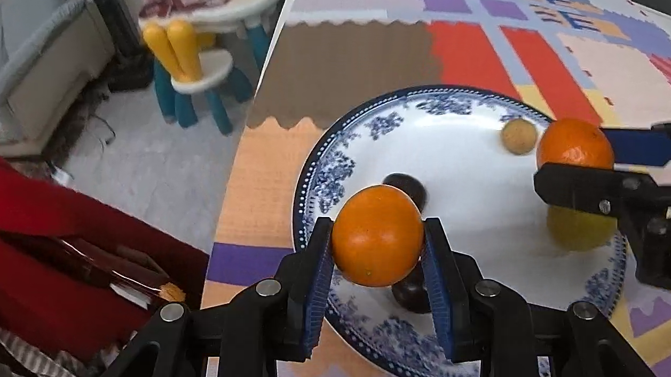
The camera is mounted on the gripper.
**After releasing the green fruit at (575, 230), which way in the camera image should the wrist move to get to the orange at (376, 237), right or left?**
left

**Which of the green fruit at (575, 230) or the orange at (376, 237) would a ball rolled straight from the camera at constant speed take longer to hit, if aimed at each in turn?**
the green fruit

**If a tape measure were stretched from the green fruit at (575, 230) to the orange at (376, 237), which way would it unroll in the image, left or right?**
left

**Towing the orange at (376, 237) and the green fruit at (575, 230) away from the lens together, is the green fruit at (575, 230) the trailing one?**
no

